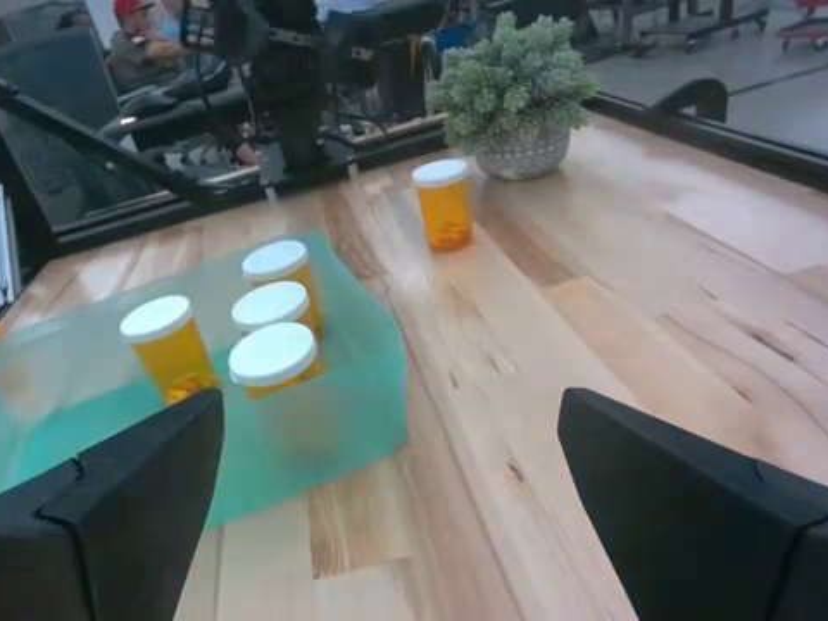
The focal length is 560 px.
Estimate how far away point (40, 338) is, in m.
0.381
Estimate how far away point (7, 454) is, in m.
0.363
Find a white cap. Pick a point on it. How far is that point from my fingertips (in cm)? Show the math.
Where the fingertips would meet: pixel (396, 409), depth ~ 10.9 cm
White cap: pixel (275, 351), depth ~ 27.3 cm
Forward = object depth - fingertip depth = 27.3 - 10.9 = 16.4 cm
Right of the fingertips ~ -4.3 cm
Down from the fingertips ~ -0.1 cm
Distance = sqrt(forward**2 + right**2 + down**2) = sqrt(16.4**2 + (-4.3)**2 + (-0.1)**2) = 17.0 cm
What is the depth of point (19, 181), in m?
0.677
